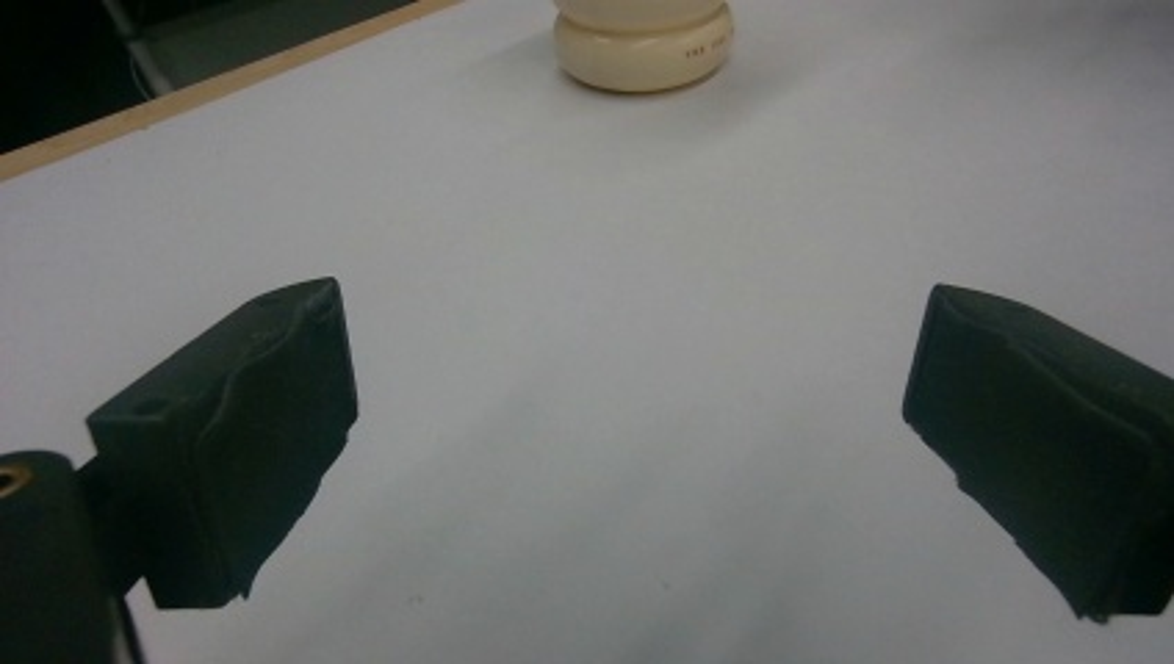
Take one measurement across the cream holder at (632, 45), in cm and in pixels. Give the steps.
Real size ≈ 9.4 cm
Edge pixels: (557, 45), (729, 45)
Apparent size = 729 − 557 = 172 px
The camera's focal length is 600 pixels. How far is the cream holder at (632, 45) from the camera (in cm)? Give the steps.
Distance from the camera = focal length × real size ÷ apparent size = 600 × 9.4 ÷ 172 = 32.8 cm
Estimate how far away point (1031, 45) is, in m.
0.342
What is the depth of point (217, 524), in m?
0.062
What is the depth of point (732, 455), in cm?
17.3
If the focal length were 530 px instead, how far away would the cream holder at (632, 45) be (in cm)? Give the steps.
Distance from the camera = focal length × real size ÷ apparent size = 530 × 9.4 ÷ 172 = 29.0 cm
